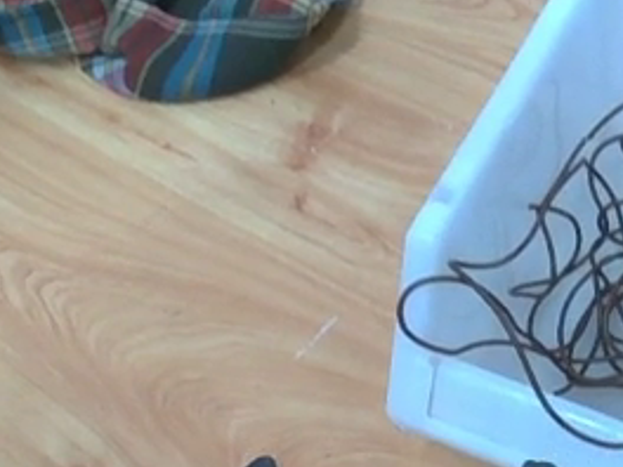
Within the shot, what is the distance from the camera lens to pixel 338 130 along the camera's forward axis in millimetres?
444

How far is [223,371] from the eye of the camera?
0.393m

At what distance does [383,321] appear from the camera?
0.382 m

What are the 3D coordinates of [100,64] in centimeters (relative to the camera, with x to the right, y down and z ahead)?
(-9.6, -7.7, 50.5)

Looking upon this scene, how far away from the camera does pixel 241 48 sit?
1.520 ft

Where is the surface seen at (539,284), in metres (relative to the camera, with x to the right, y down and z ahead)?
(0.082, 0.018, 0.358)

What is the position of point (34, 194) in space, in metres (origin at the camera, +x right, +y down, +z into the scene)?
(-0.122, -0.016, 0.479)

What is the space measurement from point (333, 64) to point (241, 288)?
0.386 ft

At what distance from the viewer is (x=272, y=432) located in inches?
14.59

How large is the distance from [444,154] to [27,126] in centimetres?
20.7

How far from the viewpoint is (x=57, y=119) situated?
0.503m

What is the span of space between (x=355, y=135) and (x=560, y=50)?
4.91 inches

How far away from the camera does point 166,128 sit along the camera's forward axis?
1.567 feet

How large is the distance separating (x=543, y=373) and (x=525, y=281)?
3.6cm

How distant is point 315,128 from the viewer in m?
0.448

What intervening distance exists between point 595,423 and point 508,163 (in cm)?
8.8

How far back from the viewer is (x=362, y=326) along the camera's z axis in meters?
0.384

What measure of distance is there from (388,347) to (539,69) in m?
0.116
